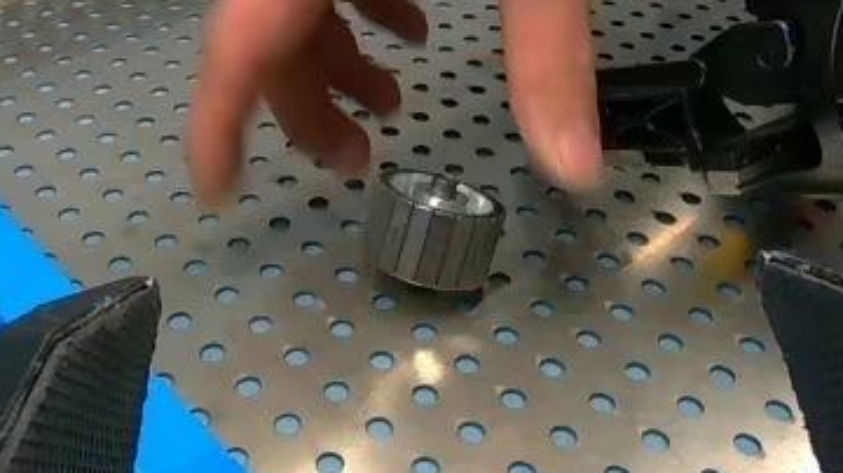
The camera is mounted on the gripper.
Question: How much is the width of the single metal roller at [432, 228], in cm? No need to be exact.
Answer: 4

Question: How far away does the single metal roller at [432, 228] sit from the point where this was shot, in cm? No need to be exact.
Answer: 25

